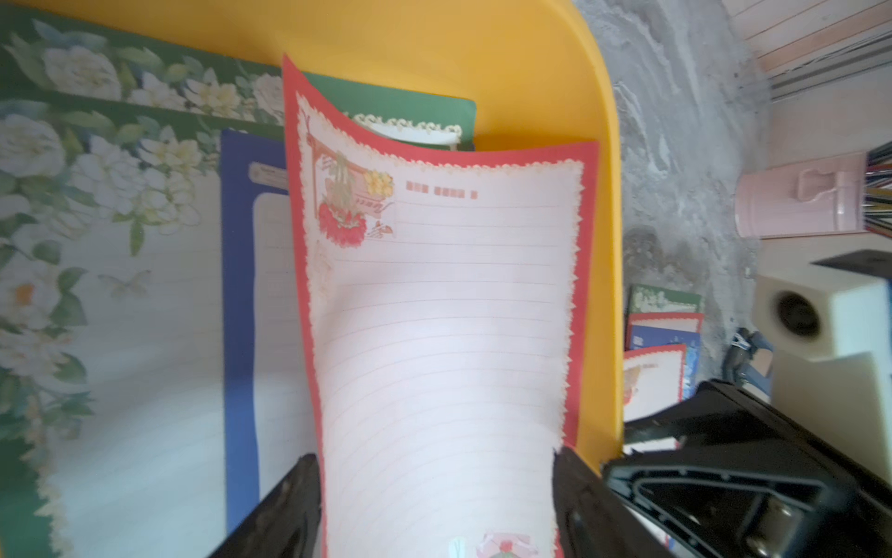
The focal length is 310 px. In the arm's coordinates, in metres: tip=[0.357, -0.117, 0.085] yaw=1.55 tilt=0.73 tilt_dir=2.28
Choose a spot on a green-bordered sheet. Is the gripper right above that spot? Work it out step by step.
Green-bordered sheet: at (96, 194)
Where the gripper would land: (370, 404)
Error right in the image ≈ -0.087 m
Error up in the image ≈ 0.077 m
Image right, in the arm's axes = (cos(yaw), sin(yaw)) = (cos(1.55), sin(1.55)) = (0.021, 1.000)
Image up, in the arm's axes = (-sin(yaw), cos(yaw)) = (-1.000, 0.021)
Move = error right × image right + error up × image up = -0.087 × (0.021, 1.000) + 0.077 × (-1.000, 0.021) = (-0.079, -0.085) m
Goal = tip + move = (0.357, -0.117) + (-0.079, -0.085) = (0.278, -0.202) m
Length of the move = √((-0.079)² + (-0.085)²) = 0.116 m
Lined up (within 0.02 m)? 0.116 ≥ 0.02, so no
